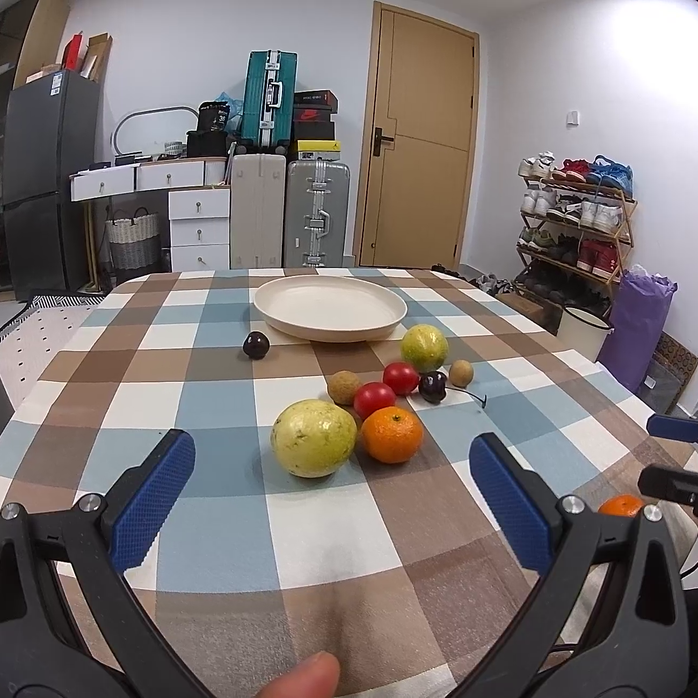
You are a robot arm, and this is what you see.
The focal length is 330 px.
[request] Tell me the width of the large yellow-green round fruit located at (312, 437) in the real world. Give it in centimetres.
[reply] approximately 5 centimetres
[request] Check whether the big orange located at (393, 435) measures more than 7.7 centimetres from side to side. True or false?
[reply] false
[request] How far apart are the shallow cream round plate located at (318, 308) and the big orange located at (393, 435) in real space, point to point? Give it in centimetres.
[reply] approximately 31 centimetres
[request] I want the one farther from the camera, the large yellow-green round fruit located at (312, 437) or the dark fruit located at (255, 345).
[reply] the dark fruit
